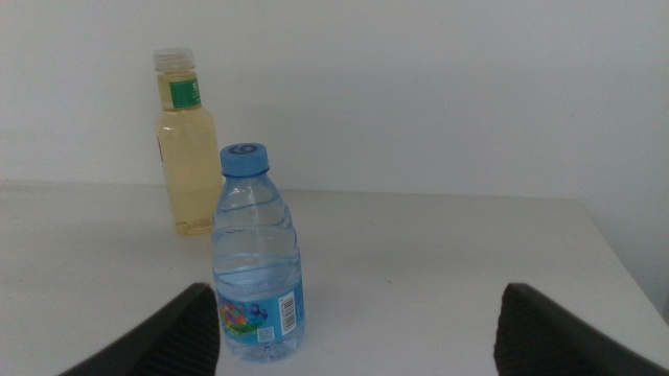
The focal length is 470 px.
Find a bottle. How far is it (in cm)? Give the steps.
Location: (254, 238)
Edge pixels: (213, 255), (298, 249)
Apparent size = √((298 - 213)² + (255 - 249)²) = 85 px
Real size ≈ 6.0 cm
Distance from the camera = focal length · real size / apparent size = 470 · 6.0 / 85 = 33.2 cm
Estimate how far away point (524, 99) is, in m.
0.579
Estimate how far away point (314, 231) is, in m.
0.552
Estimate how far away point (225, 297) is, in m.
0.334
